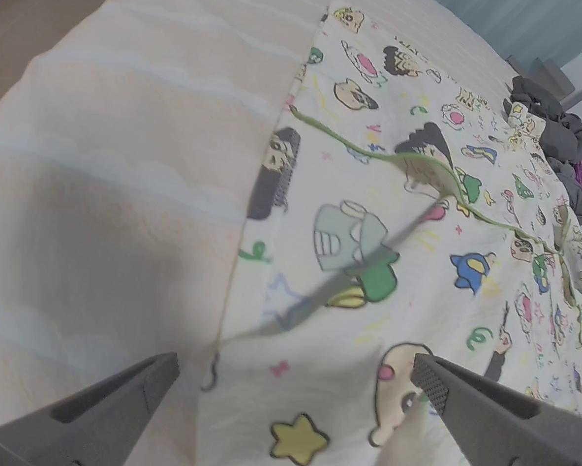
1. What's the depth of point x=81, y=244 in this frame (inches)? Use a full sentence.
The camera sees point x=81, y=244 at a depth of 3.3 inches.
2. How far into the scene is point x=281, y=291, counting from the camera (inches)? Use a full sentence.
From where the picture was taken, point x=281, y=291 is about 4.2 inches away.
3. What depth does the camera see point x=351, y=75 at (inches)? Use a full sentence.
Point x=351, y=75 lies at roughly 7.8 inches from the camera.
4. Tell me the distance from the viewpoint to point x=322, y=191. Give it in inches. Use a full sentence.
Point x=322, y=191 appears at a camera distance of 5.4 inches.
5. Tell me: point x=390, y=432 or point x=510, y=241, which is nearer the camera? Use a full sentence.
In this photo, of point x=390, y=432 and point x=510, y=241, the one closer to the camera is point x=390, y=432.
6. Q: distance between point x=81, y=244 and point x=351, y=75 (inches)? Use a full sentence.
The estimated distance from point x=351, y=75 to point x=81, y=244 is 8.9 inches.
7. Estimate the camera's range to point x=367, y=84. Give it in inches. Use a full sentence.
Point x=367, y=84 appears at a camera distance of 7.9 inches.
